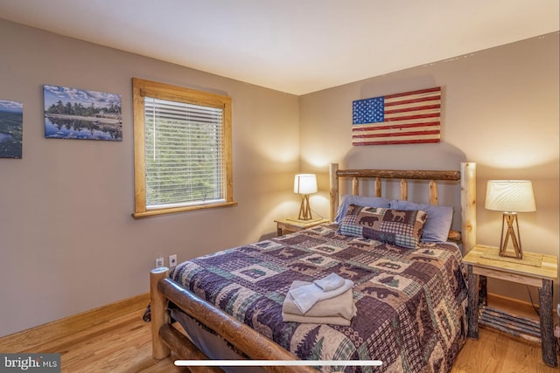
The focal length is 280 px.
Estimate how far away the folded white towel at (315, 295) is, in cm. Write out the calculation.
Edges: (286, 297), (351, 294)
Physical size ≈ 30.2 cm
Apparent size = sqrt((351 - 286)^2 + (297 - 294)^2) = 65 px
Depth = focal length * physical size / apparent size = 280 * 30.2 / 65 = 130.1 cm
